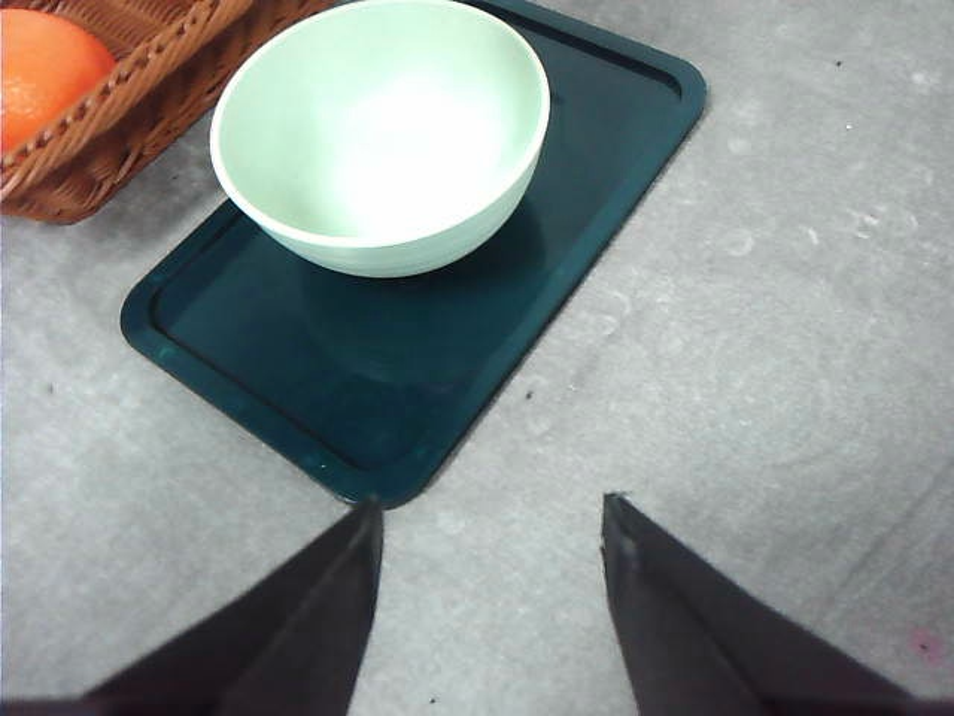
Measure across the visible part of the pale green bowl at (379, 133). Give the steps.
True size ≈ 12.8 cm
Opposite edges: (210, 138), (543, 138)
Size in the image = 543 - 210 = 333 px
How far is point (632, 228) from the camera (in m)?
0.30
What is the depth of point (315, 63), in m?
0.30
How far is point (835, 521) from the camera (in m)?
0.24
